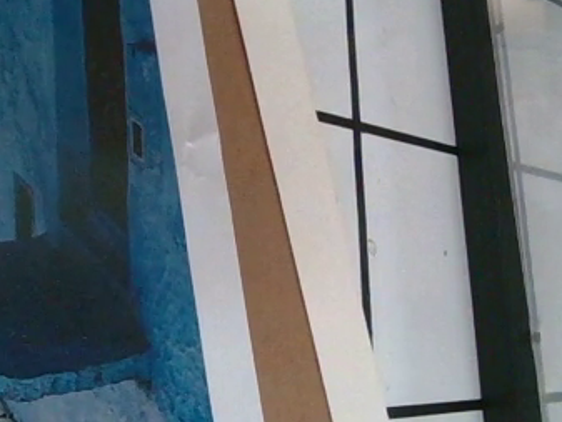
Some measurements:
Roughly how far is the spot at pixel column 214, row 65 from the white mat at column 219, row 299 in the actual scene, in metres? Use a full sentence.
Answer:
Measured in 3D, the distance from the spot at pixel column 214, row 65 to the white mat at column 219, row 299 is 0.071m.
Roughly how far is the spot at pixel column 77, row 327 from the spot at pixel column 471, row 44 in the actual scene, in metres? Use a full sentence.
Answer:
Measured in 3D, the distance from the spot at pixel column 77, row 327 to the spot at pixel column 471, row 44 is 0.200m.
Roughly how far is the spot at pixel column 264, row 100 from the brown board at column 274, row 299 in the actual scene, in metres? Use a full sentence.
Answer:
Measured in 3D, the distance from the spot at pixel column 264, row 100 to the brown board at column 274, row 299 is 0.063m.
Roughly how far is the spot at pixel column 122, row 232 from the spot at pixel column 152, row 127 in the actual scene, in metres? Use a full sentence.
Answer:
Measured in 3D, the distance from the spot at pixel column 122, row 232 to the spot at pixel column 152, row 127 is 0.032m.
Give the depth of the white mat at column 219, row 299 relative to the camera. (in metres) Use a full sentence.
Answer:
The distance from the camera to the white mat at column 219, row 299 is 0.188m.
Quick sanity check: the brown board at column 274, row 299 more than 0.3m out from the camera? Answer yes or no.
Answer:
no
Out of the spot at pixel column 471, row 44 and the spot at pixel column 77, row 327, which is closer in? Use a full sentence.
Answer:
Between the spot at pixel column 471, row 44 and the spot at pixel column 77, row 327, the one closer to the camera is the spot at pixel column 77, row 327.
